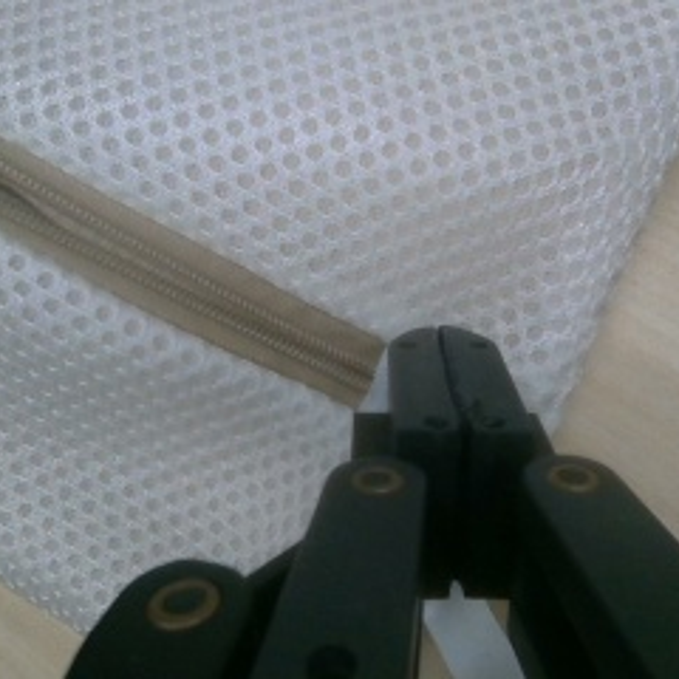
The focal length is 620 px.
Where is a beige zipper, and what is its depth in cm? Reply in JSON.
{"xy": [145, 261], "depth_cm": 10.4}
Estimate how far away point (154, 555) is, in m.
0.105
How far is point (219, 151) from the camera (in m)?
0.102
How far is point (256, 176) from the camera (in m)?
0.101
